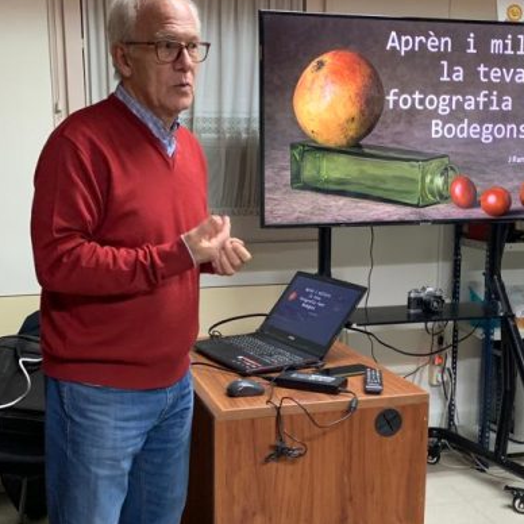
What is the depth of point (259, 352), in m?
2.176
